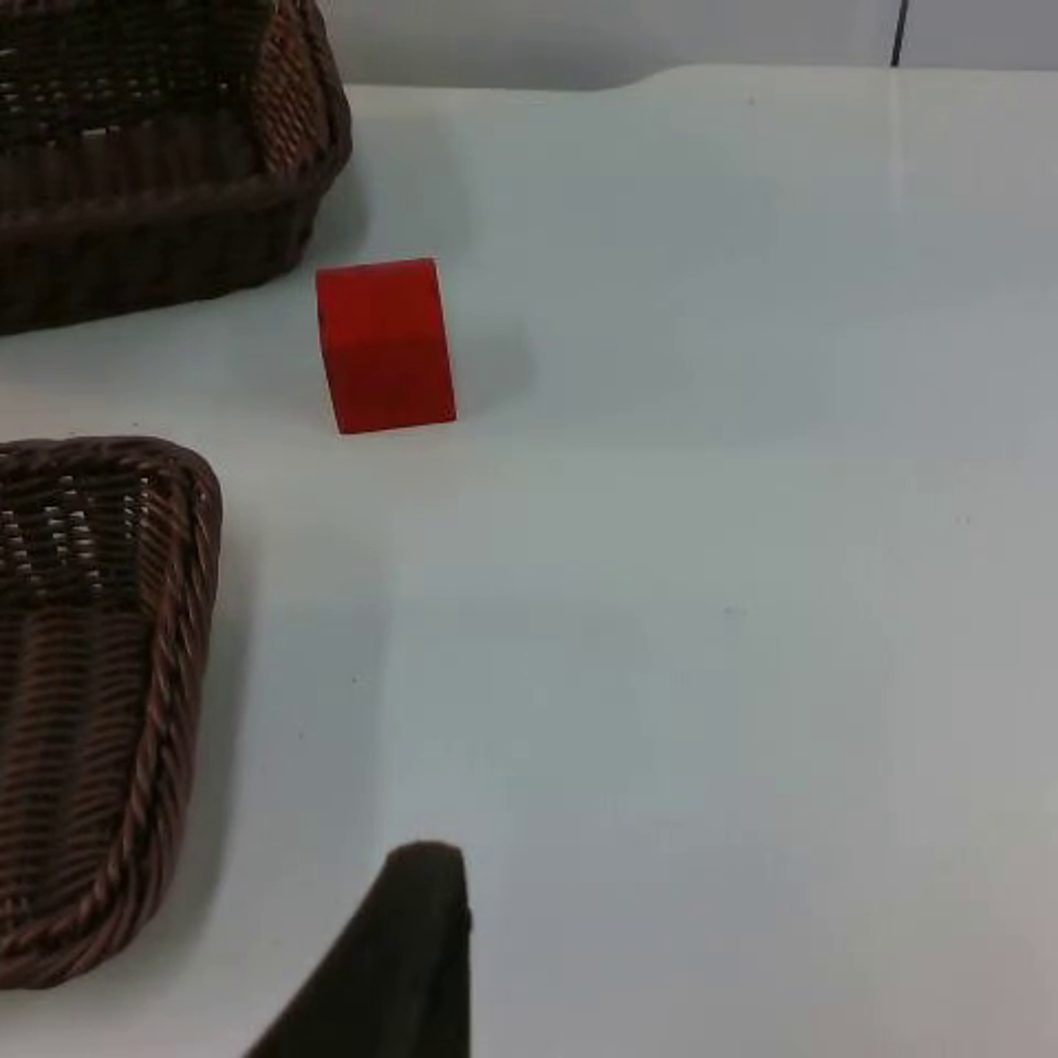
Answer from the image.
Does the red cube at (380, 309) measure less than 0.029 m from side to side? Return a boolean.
False
